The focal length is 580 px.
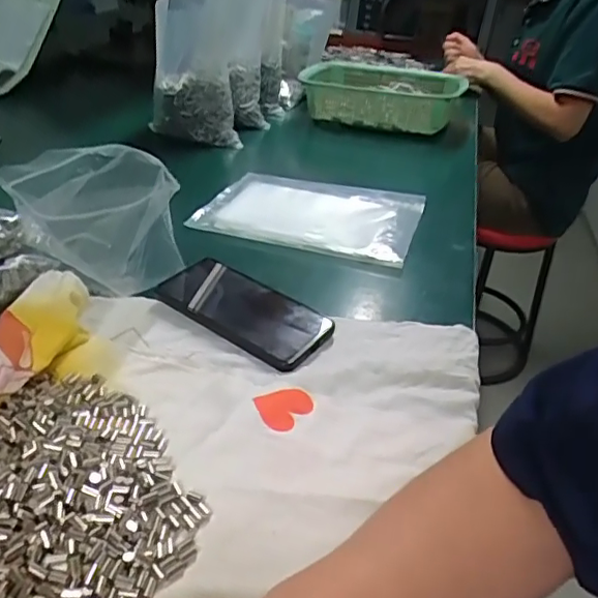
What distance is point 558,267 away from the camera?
1.49 metres

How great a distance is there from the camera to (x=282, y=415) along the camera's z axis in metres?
0.43

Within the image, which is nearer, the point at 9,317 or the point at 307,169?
the point at 9,317

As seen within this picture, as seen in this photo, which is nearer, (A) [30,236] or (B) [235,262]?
(A) [30,236]

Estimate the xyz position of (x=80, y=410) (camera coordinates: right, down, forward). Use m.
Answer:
(-0.160, 0.081, 0.422)

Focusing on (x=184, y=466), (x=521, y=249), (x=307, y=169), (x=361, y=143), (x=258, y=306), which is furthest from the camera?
(x=521, y=249)

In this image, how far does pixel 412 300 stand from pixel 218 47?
1.989ft

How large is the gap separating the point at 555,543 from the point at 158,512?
8.89 inches

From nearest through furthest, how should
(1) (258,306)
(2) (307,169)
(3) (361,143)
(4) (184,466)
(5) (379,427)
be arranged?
(4) (184,466)
(5) (379,427)
(1) (258,306)
(3) (361,143)
(2) (307,169)

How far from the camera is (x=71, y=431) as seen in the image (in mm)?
397

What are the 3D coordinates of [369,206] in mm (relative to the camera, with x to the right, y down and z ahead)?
(92, -120, 748)

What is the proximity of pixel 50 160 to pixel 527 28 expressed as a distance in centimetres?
102.2

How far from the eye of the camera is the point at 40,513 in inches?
13.07

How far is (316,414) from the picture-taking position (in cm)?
43.8

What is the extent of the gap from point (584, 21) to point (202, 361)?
0.97m

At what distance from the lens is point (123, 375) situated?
1.526 ft

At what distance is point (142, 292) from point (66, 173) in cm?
15.7

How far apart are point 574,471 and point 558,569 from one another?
60mm

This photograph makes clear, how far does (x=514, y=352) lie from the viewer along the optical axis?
164.6cm

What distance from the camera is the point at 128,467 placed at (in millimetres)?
381

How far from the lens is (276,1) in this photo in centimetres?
104.8

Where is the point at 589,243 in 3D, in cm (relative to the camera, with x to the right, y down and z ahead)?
(72.9, -13.9, 145.2)

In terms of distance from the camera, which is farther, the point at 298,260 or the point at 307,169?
the point at 307,169
